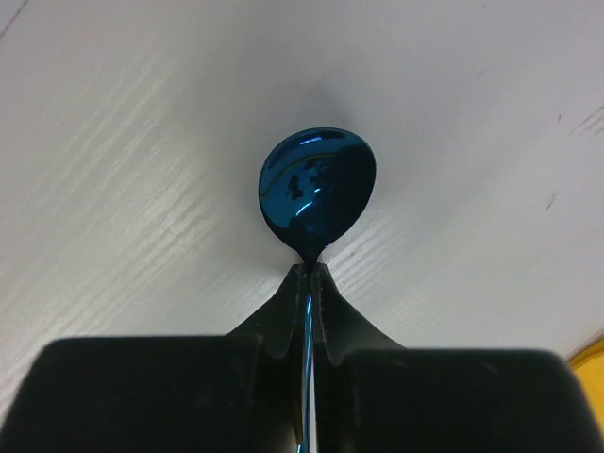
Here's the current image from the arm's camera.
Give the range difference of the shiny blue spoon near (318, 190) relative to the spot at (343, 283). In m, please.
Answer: -0.028
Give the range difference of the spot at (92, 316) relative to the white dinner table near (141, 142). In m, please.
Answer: 0.022
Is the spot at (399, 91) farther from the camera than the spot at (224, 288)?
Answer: nope
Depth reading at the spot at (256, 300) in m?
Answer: 0.152
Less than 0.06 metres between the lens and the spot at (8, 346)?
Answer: nope
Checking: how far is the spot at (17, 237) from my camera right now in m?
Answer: 0.130
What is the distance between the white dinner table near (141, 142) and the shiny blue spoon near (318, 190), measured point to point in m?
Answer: 0.062
